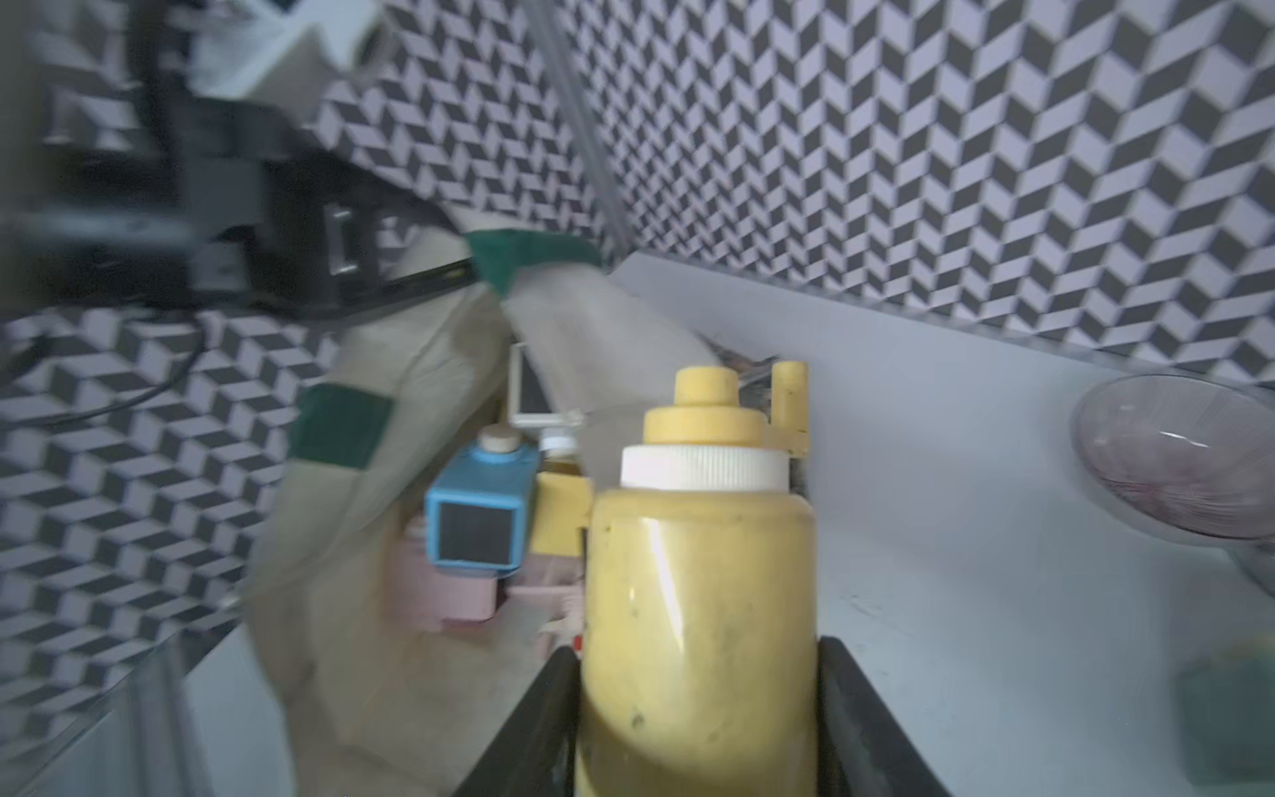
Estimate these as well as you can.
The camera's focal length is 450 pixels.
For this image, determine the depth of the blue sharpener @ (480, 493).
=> approx. 26.4 cm
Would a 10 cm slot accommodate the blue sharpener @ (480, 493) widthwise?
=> yes
